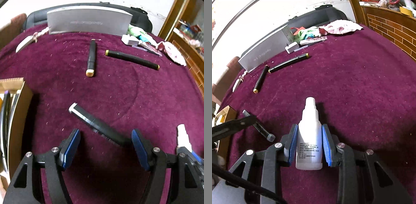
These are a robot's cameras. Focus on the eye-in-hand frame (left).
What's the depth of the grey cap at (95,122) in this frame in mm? 118
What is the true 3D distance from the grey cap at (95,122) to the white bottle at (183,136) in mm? 159
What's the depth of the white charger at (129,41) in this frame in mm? 250
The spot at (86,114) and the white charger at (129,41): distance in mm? 264
